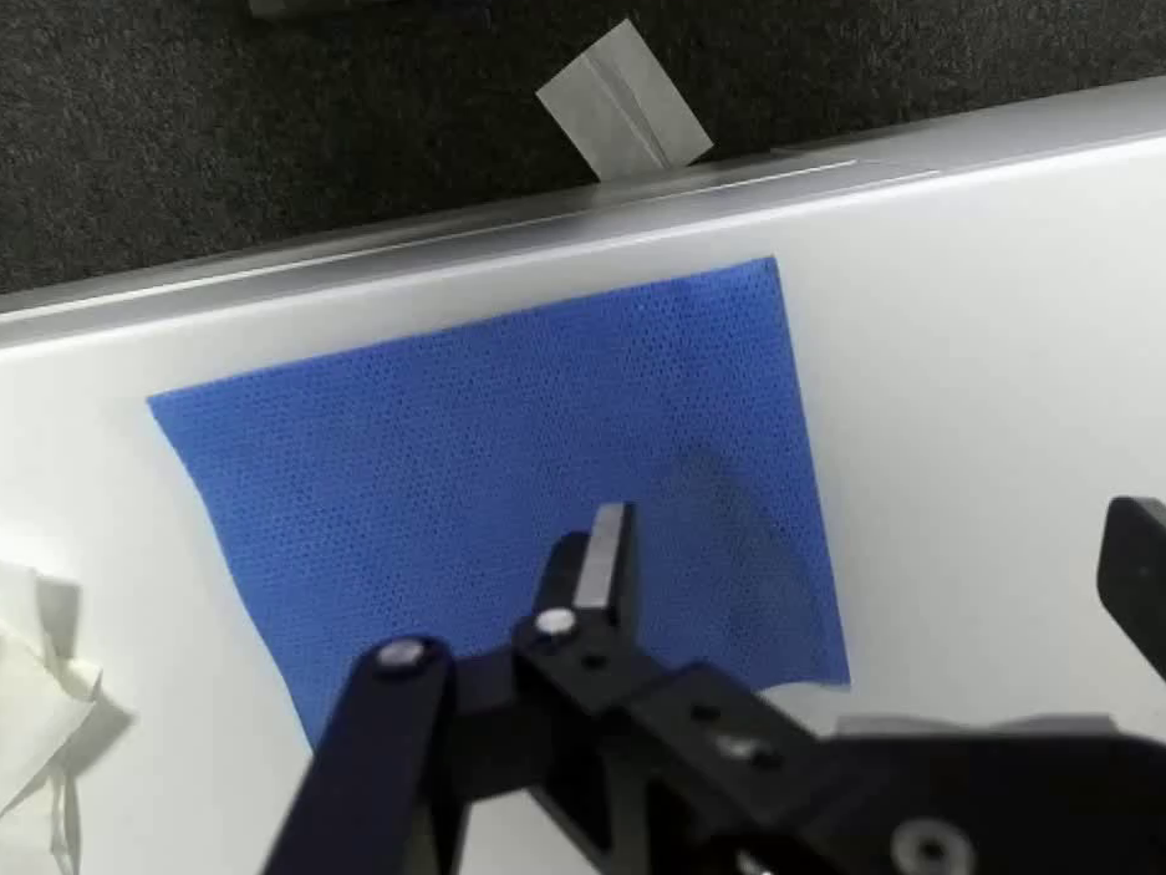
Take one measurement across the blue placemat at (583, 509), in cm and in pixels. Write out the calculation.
Actual size ≈ 24.5 cm
Edge pixels: (232, 572), (812, 469)
Size in the image = √((812 - 232)² + (572 - 469)²) = 589 px
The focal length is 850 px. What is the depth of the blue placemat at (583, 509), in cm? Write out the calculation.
Distance from the camera = focal length × actual size / size in the image = 850 × 24.5 / 589 = 35.4 cm
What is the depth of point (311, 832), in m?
0.08
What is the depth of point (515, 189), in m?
1.18
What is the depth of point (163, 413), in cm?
32.9
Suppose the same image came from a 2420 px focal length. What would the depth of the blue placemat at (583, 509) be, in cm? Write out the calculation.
Distance from the camera = focal length × actual size / size in the image = 2420 × 24.5 / 589 = 100.7 cm
